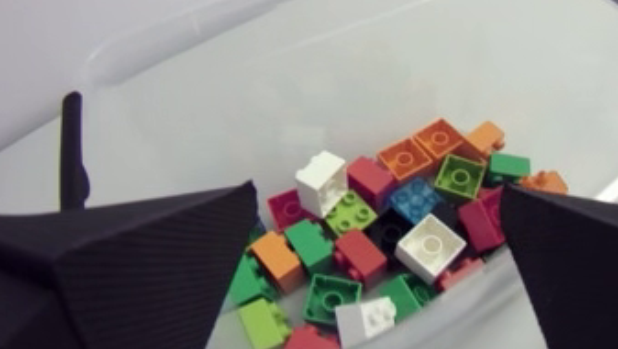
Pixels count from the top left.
| the point at (323,70) depth from viewpoint | 0.234 m |
| the point at (378,287) z-depth | 0.271 m |
| depth of the point at (452,57) | 0.282 m |
